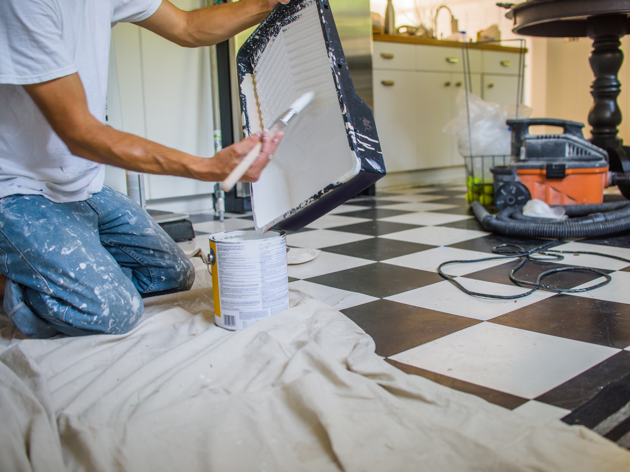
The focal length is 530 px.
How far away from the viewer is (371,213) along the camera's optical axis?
2257 millimetres

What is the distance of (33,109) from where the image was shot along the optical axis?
88 cm

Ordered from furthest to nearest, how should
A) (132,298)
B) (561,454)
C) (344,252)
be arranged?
(344,252), (132,298), (561,454)

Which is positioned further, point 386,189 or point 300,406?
point 386,189

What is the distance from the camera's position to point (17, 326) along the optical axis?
0.88 m

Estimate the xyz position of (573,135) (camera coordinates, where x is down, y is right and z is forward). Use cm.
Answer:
(-37, 95, 193)

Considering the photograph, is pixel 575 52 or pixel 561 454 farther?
pixel 575 52

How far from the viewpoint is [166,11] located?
112 cm

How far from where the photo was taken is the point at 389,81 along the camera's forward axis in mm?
3097

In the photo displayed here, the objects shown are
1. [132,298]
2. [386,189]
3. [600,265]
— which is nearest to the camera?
[132,298]

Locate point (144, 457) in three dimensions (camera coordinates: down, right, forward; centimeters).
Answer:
(23, -17, 55)

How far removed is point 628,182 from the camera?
1880 millimetres

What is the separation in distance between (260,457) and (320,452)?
0.20 feet

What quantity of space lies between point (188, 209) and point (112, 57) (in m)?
0.94

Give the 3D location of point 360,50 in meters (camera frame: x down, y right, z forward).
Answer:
(-0.98, 0.24, 2.80)

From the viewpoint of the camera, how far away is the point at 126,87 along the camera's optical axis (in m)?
2.07

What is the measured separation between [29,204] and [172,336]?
12.7 inches

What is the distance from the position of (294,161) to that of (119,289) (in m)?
0.39

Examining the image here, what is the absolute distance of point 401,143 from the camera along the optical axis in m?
3.25

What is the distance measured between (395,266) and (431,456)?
0.82m

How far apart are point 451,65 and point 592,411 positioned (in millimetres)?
3170

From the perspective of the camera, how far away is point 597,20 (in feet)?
6.75

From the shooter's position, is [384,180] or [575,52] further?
[575,52]
